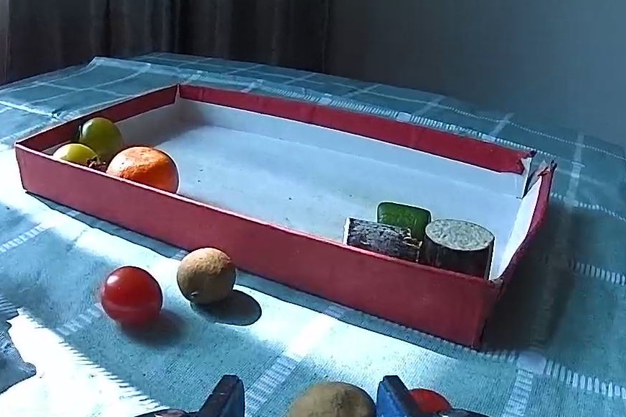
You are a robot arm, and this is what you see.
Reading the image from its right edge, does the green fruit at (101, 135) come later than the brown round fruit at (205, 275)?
yes
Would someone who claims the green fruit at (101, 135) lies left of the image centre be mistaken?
no
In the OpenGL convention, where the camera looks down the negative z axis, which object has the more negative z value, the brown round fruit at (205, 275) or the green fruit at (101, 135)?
the green fruit
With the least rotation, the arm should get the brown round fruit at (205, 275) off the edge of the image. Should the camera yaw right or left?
right
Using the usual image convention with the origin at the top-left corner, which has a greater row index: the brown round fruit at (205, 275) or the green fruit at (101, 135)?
the brown round fruit
